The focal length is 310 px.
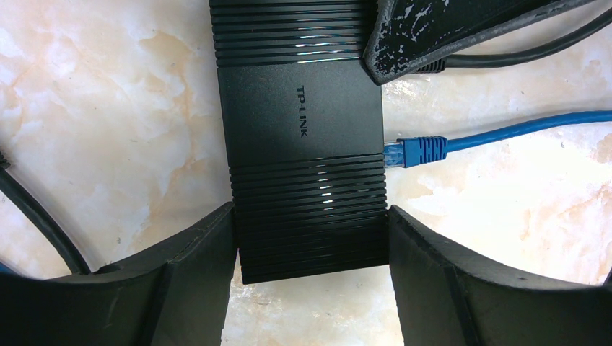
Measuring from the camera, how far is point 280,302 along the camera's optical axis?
6.45 inches

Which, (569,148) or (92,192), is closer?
(92,192)

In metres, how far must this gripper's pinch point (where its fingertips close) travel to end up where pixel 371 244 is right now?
0.032

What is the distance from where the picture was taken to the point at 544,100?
167 millimetres

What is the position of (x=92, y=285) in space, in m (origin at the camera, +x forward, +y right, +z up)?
(0.052, -0.037, -0.019)

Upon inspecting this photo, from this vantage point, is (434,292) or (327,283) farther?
(327,283)

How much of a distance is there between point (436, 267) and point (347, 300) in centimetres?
9.7

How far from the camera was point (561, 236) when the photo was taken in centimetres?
18.2

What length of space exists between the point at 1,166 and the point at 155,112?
65mm

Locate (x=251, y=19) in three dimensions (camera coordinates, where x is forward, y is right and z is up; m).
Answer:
(0.116, -0.022, 0.058)

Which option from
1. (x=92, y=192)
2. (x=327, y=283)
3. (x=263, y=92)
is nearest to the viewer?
(x=263, y=92)

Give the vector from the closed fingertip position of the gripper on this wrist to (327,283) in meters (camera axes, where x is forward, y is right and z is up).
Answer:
(0.017, 0.009, -0.040)

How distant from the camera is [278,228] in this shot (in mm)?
129

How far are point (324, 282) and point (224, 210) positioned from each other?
0.070 meters

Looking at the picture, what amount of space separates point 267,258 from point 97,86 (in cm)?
10.7

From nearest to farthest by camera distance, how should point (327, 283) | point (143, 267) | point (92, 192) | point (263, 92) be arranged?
point (143, 267), point (263, 92), point (92, 192), point (327, 283)

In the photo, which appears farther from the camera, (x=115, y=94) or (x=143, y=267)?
(x=115, y=94)

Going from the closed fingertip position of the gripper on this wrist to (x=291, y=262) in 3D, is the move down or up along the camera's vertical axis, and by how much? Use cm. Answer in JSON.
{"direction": "down", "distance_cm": 1.8}

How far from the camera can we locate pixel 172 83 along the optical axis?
14.1cm

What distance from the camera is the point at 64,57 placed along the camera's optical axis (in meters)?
0.133

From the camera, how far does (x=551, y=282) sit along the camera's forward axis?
62 mm

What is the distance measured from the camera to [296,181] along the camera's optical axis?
127mm

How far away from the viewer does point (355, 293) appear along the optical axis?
0.169m

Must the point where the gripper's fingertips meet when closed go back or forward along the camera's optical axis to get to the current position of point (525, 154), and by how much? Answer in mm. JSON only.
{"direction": "forward", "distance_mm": 21}

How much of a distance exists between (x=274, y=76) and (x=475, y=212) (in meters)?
0.131

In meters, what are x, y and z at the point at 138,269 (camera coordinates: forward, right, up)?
(0.074, -0.041, -0.023)

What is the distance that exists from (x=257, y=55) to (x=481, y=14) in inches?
3.01
